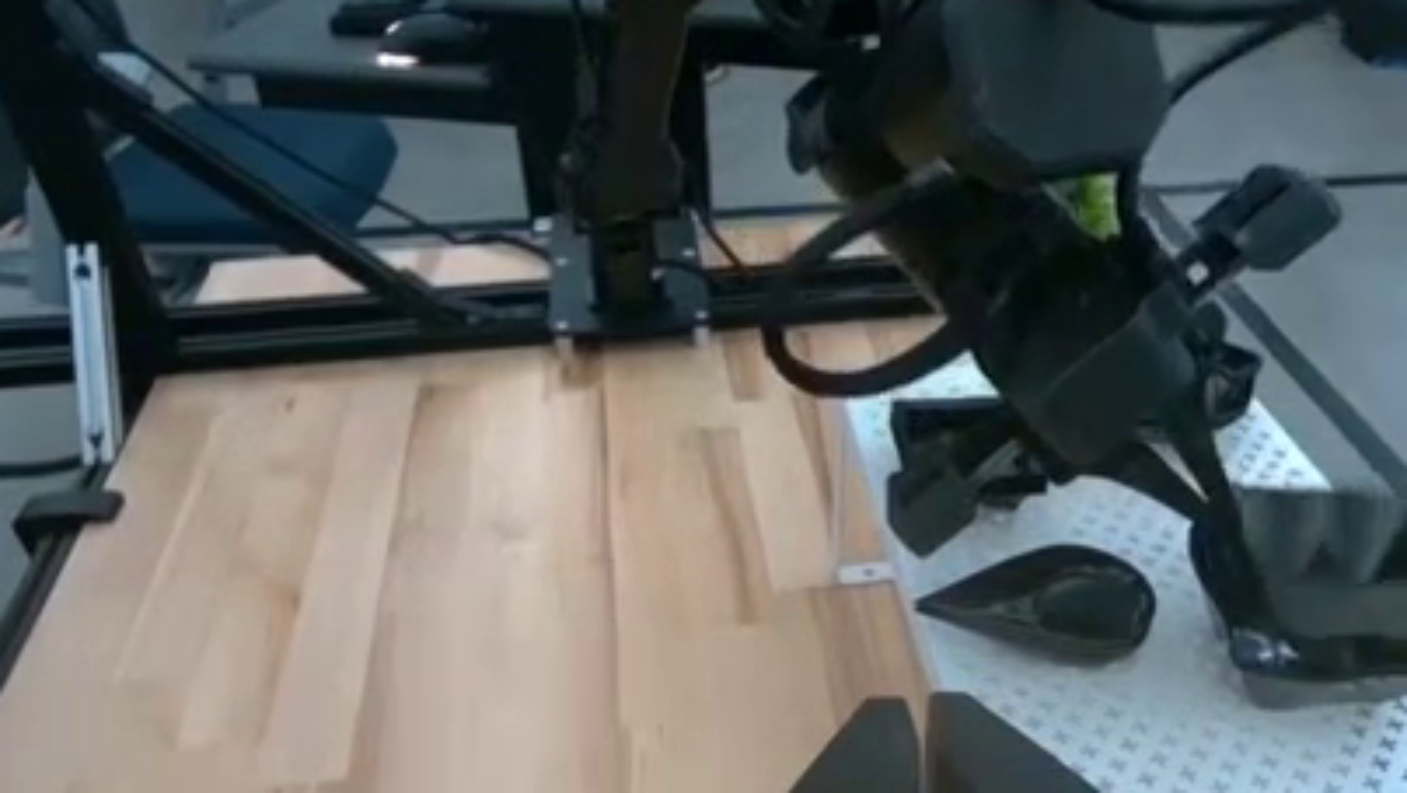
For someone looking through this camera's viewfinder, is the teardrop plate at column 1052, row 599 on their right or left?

right

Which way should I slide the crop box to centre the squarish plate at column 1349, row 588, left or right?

right

